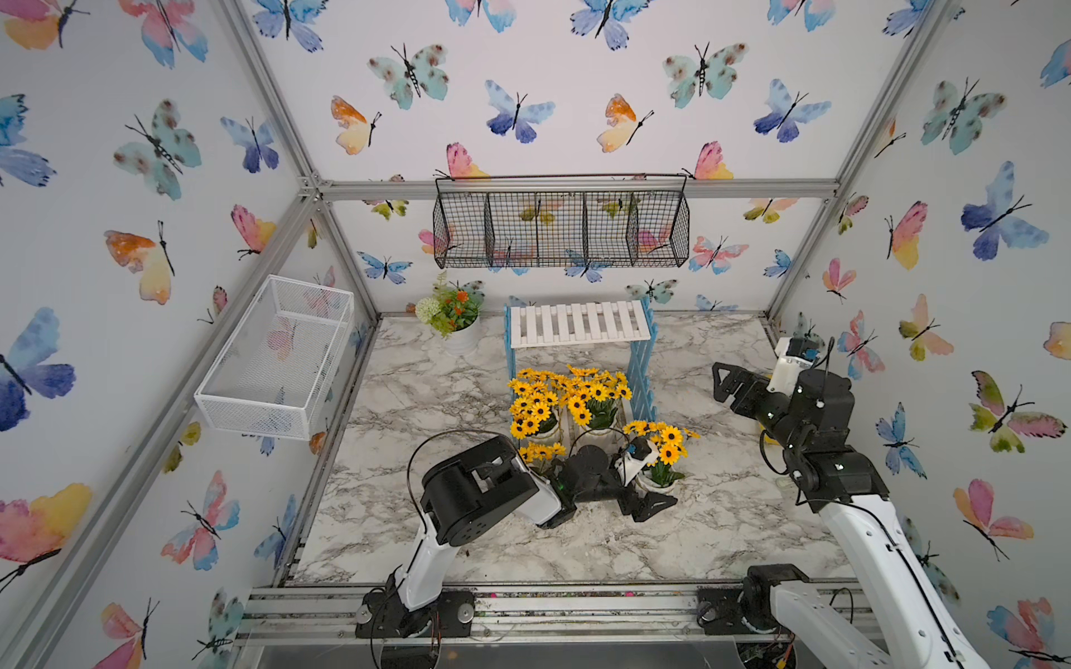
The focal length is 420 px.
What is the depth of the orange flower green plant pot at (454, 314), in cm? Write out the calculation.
Opposite edges: (438, 331), (471, 298)
True size ≈ 11.4 cm
Size in the image = √((471 - 438)² + (331 - 298)²) = 47 px
Depth = focal length × true size / size in the image = 420 × 11.4 / 47 = 101.9 cm
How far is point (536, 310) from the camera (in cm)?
86.0
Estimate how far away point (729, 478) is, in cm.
91.9
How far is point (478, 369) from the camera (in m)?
1.114
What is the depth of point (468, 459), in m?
0.550
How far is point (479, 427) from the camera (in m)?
0.997
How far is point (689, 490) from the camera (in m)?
0.902
